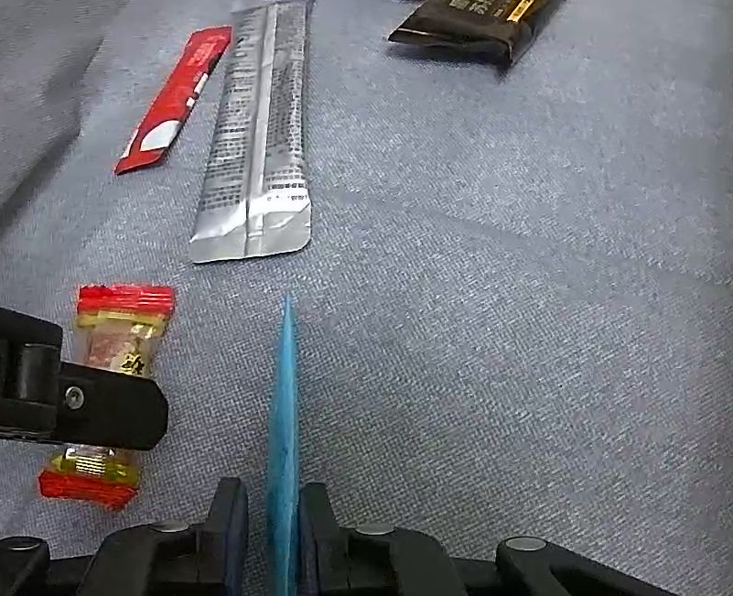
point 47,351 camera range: 107 mm
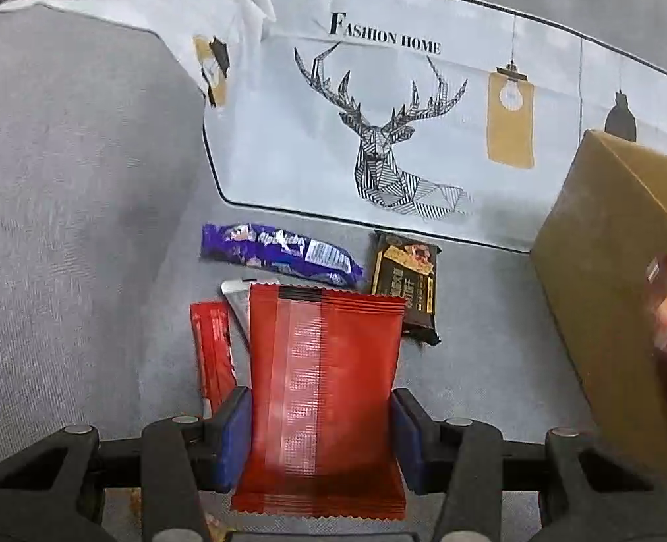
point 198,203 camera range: 341 mm
